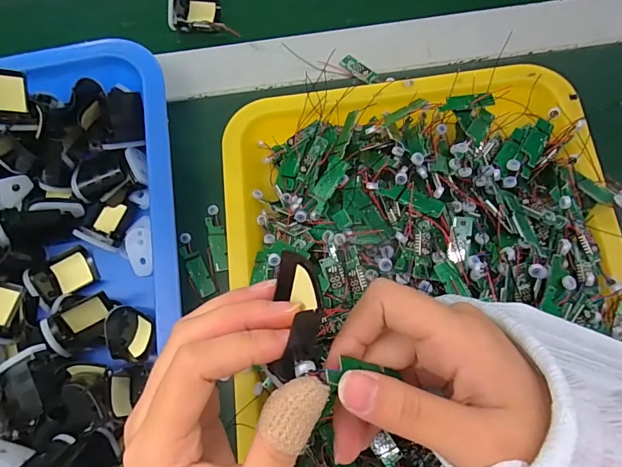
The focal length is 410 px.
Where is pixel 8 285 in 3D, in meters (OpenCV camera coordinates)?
(-0.224, 0.038, 0.303)

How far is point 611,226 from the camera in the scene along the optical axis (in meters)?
0.268

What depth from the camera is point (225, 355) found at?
0.141 metres

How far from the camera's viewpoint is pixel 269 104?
12.12 inches

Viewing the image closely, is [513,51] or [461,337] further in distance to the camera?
[513,51]

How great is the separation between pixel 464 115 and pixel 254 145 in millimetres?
160

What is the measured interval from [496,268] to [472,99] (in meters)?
0.133

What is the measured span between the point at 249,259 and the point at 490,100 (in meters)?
0.210

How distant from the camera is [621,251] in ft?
0.864

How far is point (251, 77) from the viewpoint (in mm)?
351

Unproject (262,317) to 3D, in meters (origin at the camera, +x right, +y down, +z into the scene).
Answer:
(-0.019, 0.032, 0.156)

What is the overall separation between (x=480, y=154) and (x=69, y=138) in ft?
1.011

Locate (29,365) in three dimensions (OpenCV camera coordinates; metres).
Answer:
(-0.176, 0.082, 0.254)

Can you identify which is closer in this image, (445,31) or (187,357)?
(187,357)

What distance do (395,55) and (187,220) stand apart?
0.223 m

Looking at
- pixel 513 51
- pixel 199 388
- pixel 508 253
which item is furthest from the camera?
pixel 513 51

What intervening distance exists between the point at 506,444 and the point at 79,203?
1.034 feet

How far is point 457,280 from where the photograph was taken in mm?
238

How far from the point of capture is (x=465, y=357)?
0.478ft

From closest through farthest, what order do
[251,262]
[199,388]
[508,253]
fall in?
[199,388]
[508,253]
[251,262]

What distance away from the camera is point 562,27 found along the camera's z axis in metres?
0.346

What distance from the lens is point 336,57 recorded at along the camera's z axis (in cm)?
35.0

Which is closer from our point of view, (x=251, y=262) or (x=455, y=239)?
(x=455, y=239)
